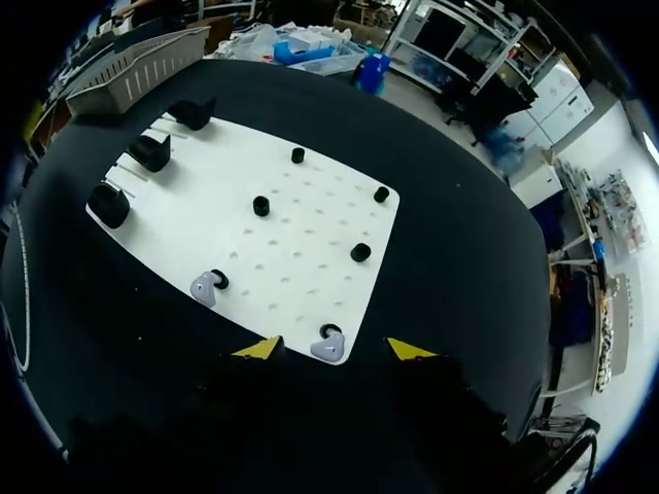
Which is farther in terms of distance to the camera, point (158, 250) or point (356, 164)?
point (356, 164)

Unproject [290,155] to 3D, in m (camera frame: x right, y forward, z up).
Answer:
(-0.039, 0.179, 0.093)

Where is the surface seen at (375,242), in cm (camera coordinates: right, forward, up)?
(3.3, 17.2, 1.3)

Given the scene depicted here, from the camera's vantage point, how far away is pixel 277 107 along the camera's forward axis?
0.21 metres

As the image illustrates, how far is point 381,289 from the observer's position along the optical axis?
16.8 centimetres

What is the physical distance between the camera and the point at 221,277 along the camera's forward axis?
4.94 inches

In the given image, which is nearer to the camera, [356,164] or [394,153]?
[356,164]

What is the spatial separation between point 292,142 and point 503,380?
1.199 ft

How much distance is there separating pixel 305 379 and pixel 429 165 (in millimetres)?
270

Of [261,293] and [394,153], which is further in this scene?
[394,153]

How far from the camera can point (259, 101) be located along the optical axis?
0.21 meters

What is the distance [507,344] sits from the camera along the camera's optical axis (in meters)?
0.19

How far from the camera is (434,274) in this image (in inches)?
7.35

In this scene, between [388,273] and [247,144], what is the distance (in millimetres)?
173

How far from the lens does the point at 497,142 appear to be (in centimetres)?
177.2

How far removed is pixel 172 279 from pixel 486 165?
8.780 feet

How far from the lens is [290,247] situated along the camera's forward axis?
0.501 ft
